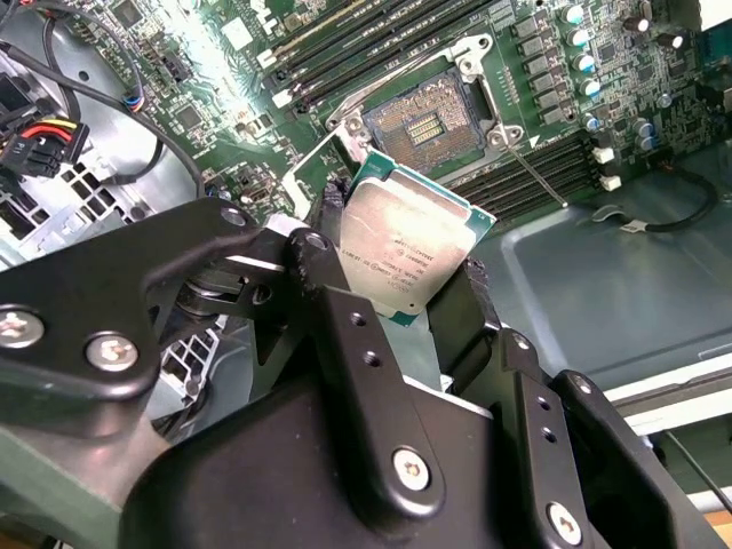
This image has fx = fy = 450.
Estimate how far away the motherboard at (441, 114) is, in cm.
26.4
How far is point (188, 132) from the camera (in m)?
0.275
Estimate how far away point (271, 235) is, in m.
0.119
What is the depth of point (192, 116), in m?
0.269
